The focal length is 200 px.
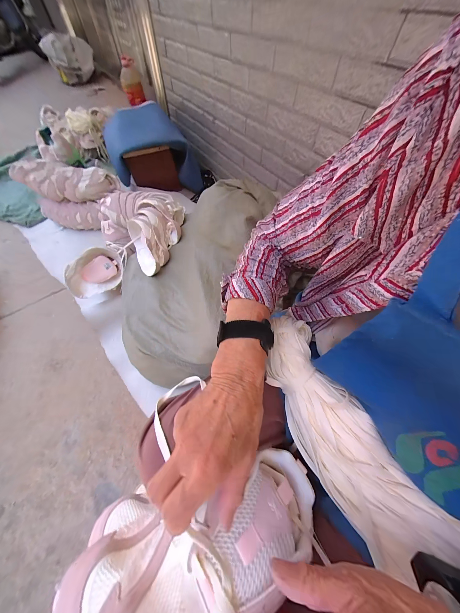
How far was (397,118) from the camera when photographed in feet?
0.448

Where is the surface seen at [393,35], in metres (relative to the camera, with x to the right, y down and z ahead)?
(0.330, -0.546, 0.411)

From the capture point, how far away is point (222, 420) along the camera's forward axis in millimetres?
174

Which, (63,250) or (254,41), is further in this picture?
(63,250)

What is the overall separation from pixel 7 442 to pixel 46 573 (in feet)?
1.205

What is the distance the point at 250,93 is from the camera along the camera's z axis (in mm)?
785

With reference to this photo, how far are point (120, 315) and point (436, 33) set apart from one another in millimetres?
1040

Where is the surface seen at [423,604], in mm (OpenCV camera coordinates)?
(130, 200, 137)

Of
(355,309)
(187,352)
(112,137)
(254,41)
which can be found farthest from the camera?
(112,137)

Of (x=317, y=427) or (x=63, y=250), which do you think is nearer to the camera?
(x=317, y=427)

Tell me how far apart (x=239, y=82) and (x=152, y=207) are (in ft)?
2.106

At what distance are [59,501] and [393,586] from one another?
792 millimetres

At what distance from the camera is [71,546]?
51.4cm

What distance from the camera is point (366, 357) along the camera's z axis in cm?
20.5

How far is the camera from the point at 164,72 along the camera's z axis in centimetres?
129.9

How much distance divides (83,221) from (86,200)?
0.113m

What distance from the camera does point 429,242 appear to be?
14.5 centimetres

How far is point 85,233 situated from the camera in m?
1.129

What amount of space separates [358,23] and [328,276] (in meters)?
0.667

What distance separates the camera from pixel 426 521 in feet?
0.665

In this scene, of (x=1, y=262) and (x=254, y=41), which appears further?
(x=1, y=262)

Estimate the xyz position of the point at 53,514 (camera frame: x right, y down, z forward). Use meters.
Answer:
(-0.476, 0.559, 0.548)

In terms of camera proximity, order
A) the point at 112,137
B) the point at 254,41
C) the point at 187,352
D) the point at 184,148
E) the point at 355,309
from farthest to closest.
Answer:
1. the point at 184,148
2. the point at 112,137
3. the point at 254,41
4. the point at 187,352
5. the point at 355,309
